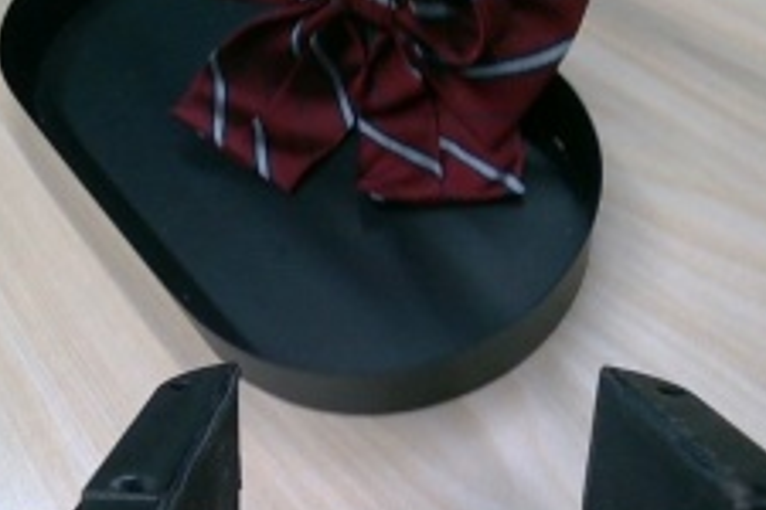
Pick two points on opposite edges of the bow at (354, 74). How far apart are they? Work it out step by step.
Real size ~ 12.0 cm
Edges: (219, 47), (526, 109)
Size in pixels = sqrt((526 - 219)**2 + (109 - 47)**2) = 313 px
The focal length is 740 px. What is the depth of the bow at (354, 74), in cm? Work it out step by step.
Depth = focal length * real size / size in pixels = 740 * 12.0 / 313 = 28.4 cm
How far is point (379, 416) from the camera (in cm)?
24.1
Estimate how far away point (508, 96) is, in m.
0.258
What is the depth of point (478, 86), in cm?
25.8
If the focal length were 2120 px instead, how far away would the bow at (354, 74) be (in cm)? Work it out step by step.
Depth = focal length * real size / size in pixels = 2120 * 12.0 / 313 = 81.3 cm
